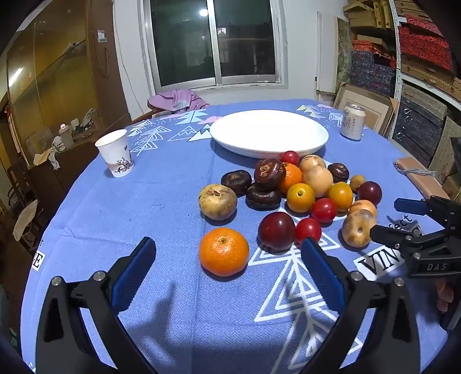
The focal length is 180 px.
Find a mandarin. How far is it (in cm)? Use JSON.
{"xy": [224, 252], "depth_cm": 14.3}
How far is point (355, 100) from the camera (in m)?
1.036
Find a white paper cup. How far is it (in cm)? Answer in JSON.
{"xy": [115, 152], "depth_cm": 28.6}
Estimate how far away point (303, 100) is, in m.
0.637
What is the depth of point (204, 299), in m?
0.141
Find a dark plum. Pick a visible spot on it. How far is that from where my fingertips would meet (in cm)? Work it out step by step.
Where the fingertips would meet: pixel (227, 235), depth ≈ 13.1 cm
Dark plum: pixel (276, 231), depth ≈ 16.2 cm
Ahead = object depth - fingertip depth = 16.2 - 13.1 = 3.1 cm
Right of the fingertips ≈ 4.6 cm
Down from the fingertips ≈ 0.5 cm
Total distance = √(ahead² + right² + down²) = √(3.1² + 4.6² + 0.5²) = 5.6 cm
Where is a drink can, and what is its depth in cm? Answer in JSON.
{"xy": [353, 122], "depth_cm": 34.3}
